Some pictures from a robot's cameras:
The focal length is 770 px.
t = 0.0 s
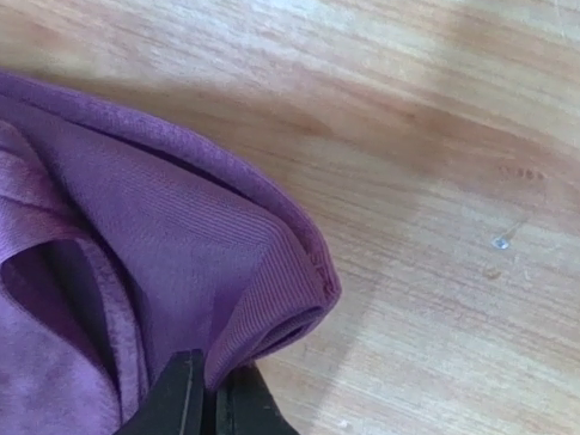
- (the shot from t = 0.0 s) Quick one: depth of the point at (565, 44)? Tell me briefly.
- 5.6 in, roughly.
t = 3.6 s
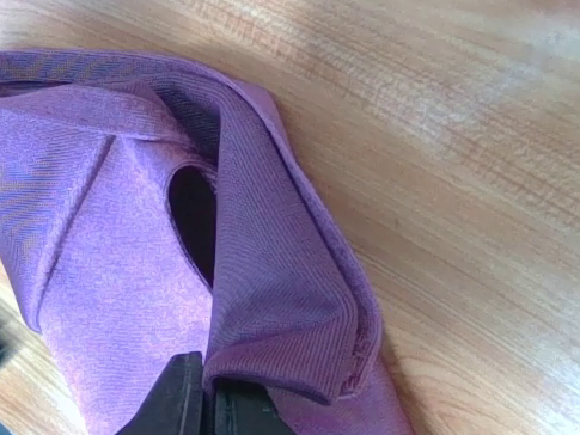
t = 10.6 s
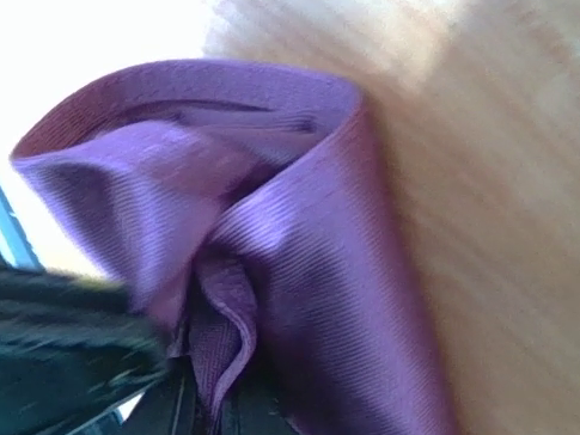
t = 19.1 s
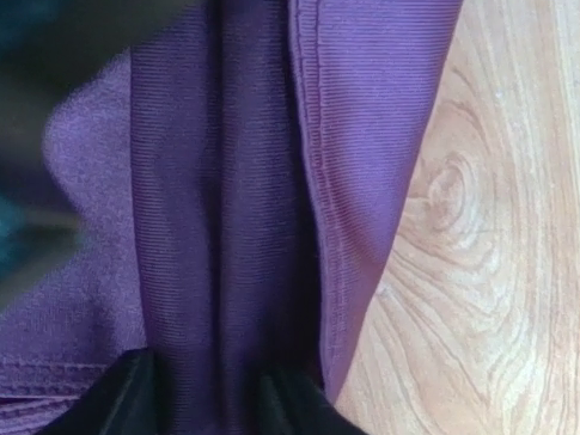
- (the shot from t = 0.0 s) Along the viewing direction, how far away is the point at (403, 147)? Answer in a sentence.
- It's roughly 6.2 in from the lens.
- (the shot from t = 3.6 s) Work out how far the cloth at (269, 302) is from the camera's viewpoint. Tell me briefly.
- Somewhere near 5.3 in.
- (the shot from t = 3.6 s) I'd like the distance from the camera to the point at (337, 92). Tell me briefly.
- 5.6 in from the camera.
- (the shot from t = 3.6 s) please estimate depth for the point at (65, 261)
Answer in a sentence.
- The point at (65, 261) sits about 7.4 in away.
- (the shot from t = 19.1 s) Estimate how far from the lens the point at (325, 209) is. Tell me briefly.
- Roughly 5.2 in.
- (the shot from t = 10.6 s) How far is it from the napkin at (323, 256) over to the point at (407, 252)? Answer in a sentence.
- I'd say 0.6 in.
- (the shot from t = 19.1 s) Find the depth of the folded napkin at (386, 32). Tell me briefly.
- Depth: 5.3 in.
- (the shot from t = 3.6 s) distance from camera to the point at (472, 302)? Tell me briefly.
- Roughly 5.8 in.
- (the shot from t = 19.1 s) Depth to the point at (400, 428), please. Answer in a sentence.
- The depth is 8.0 in.
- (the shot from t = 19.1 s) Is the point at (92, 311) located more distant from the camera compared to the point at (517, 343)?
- no
